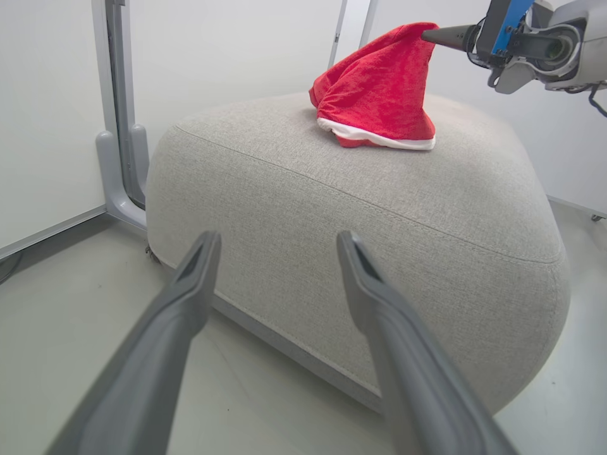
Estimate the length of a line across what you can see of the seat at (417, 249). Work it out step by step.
True span ~ 54.1 cm
Endpoints: (147, 222), (567, 264)
Apparent span = sqrt((567 - 147)**2 + (264 - 222)**2) = 422 px
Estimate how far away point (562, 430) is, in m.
0.487
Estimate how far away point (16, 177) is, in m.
0.505
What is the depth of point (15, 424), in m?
0.377
